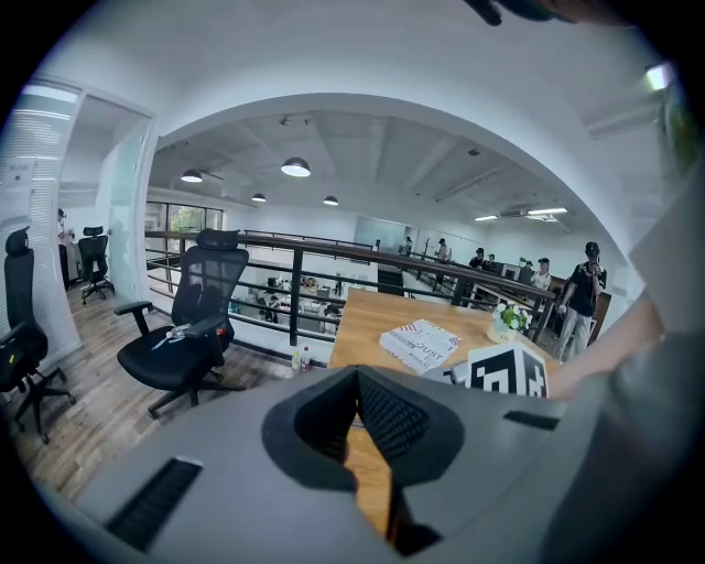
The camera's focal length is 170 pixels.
[INFO] estimated depth of the surface at x=253, y=336: 1.3 m
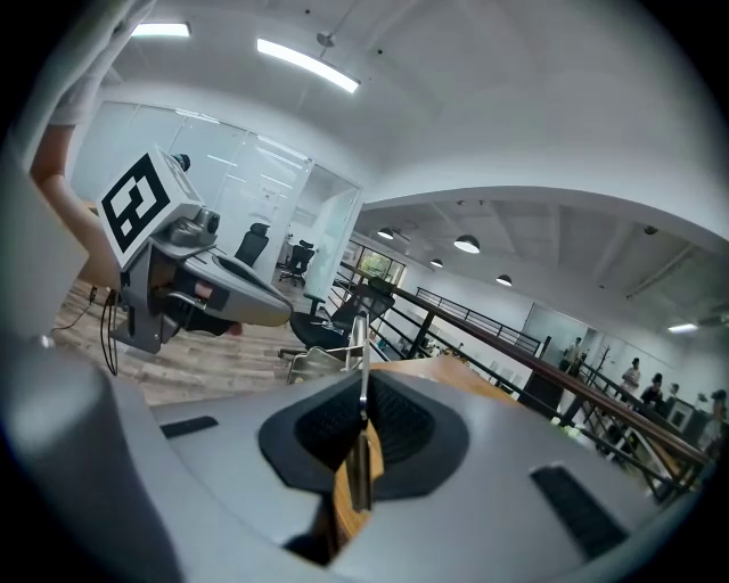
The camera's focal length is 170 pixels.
[INFO] estimated depth of the surface at x=508, y=313: 4.5 m
